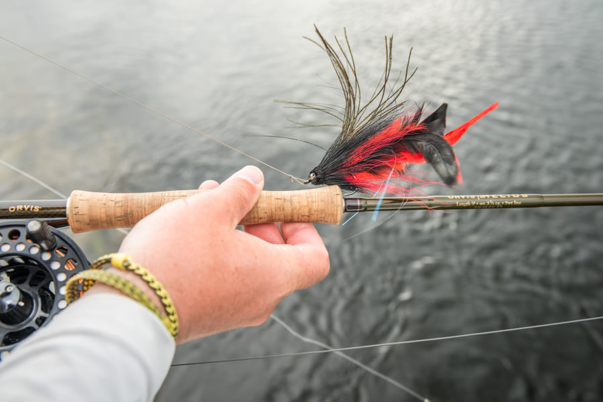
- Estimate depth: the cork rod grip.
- Roughly 30.1 centimetres.
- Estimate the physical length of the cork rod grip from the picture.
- Roughly 19.5 centimetres.
